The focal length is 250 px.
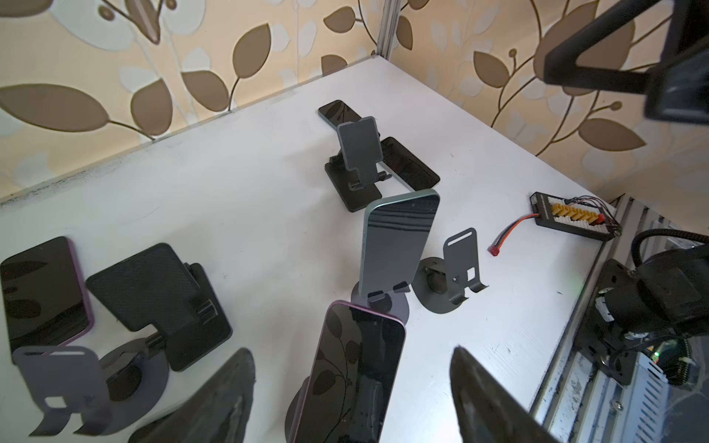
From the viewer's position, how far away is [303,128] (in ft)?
1.76

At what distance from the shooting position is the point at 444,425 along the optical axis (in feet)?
0.96

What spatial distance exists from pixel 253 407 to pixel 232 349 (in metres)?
0.07

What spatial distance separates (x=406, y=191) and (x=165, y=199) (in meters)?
0.42

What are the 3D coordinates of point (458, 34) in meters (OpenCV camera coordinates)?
(0.270, -0.449, 0.638)

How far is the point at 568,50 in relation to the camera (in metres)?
0.14

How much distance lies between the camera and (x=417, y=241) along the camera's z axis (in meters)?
0.26

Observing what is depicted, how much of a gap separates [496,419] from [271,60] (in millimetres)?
680

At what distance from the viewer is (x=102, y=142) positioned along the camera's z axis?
1.446 feet

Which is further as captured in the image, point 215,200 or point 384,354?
point 215,200

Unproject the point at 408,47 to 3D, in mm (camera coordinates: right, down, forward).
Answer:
(166, -492, 752)

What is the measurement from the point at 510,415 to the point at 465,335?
326 mm

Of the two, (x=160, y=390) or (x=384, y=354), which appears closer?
(x=384, y=354)

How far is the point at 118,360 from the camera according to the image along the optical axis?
0.27m

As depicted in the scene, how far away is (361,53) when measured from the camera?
752 millimetres

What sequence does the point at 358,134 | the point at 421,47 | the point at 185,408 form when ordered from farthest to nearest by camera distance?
the point at 421,47, the point at 358,134, the point at 185,408

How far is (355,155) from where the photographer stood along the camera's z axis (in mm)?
387

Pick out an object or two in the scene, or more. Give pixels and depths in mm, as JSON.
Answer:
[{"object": "teal-edged phone", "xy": [399, 241], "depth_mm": 246}, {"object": "power board", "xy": [571, 216], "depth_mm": 471}]
